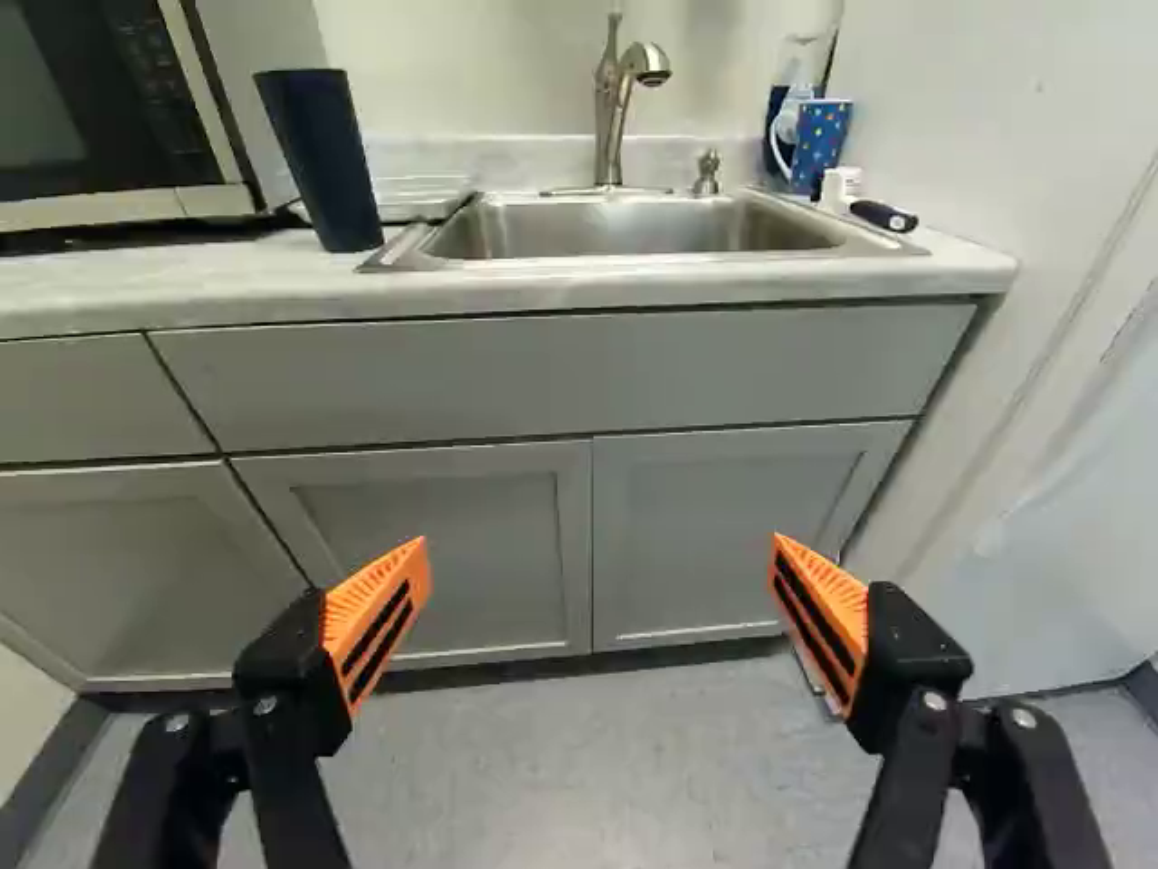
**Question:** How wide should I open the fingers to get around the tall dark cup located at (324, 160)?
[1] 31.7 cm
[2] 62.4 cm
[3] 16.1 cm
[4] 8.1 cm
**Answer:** [4]

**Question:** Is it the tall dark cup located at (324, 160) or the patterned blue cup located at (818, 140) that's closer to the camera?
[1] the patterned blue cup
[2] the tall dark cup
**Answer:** [2]

